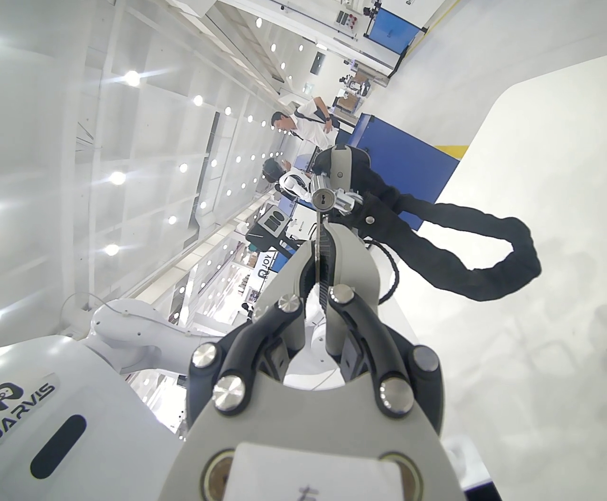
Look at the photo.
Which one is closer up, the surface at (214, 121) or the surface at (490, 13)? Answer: surface at (490, 13)
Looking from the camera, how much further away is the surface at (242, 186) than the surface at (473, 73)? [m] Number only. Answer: 4.32
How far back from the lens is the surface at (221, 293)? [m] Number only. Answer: 5.54
